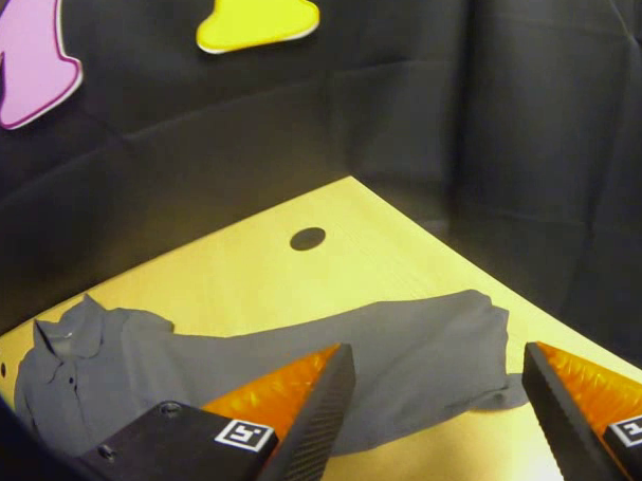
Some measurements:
Find the distance between the surface at <506, 119> and the camera. -> About 449 mm.
What's the depth to the surface at <233, 341>? -> About 350 mm.
Check whether the distance from the camera to the surface at <346, 209> exceeds 340 mm. -> Yes.
